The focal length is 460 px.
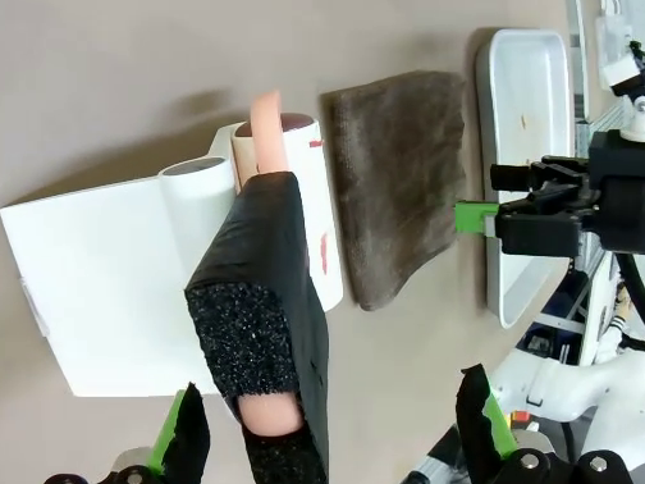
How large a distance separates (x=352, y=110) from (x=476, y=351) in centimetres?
39.2

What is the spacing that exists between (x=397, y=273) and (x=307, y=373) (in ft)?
0.878

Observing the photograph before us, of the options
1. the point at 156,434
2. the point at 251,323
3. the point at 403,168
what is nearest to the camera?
the point at 251,323

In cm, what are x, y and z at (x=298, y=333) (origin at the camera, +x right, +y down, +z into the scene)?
(-0.6, 2.2, 11.2)

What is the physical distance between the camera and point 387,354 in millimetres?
412

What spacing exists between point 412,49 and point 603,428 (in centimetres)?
70.5

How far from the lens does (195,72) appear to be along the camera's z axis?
0.757 ft

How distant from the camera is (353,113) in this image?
308mm

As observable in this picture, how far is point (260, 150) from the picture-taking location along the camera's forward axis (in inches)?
7.53

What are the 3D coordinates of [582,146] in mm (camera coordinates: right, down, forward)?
(1016, -367, 1587)

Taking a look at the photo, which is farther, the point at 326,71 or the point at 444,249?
the point at 444,249

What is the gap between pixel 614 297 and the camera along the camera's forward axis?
82.82 inches

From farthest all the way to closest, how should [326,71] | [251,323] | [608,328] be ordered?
[608,328], [326,71], [251,323]

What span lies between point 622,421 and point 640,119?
61.7 centimetres

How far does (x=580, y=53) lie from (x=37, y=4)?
1791 mm

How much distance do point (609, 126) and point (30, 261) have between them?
7.393 ft

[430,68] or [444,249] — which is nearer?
[430,68]

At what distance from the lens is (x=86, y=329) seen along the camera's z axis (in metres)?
0.190

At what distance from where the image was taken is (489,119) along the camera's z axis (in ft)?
1.461

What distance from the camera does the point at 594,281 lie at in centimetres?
175.1

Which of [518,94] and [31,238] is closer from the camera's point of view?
[31,238]

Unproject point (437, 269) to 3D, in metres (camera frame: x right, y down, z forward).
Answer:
(0.113, 0.027, 0.449)

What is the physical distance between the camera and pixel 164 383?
0.199m
